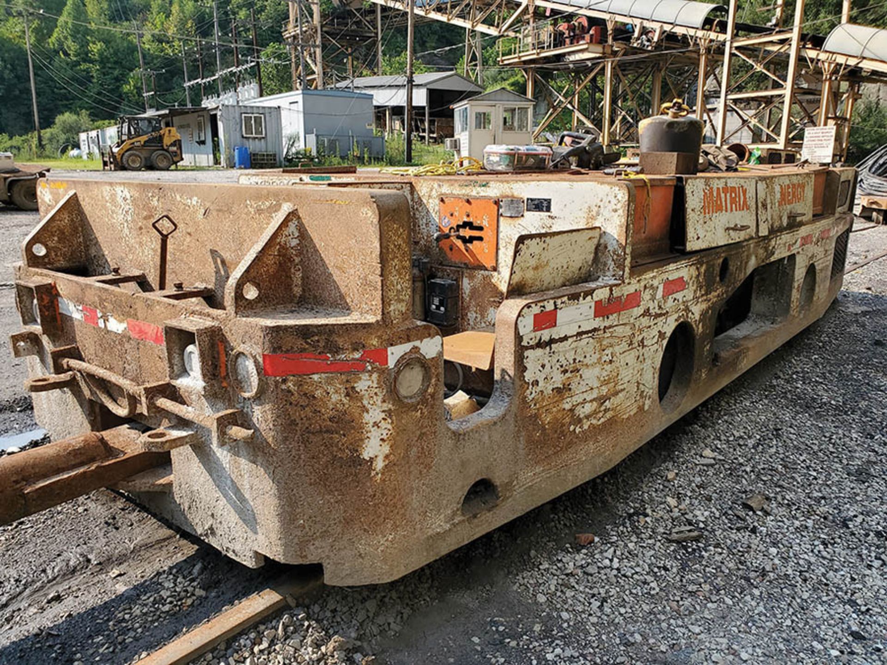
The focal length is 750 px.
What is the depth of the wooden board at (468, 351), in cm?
322.5
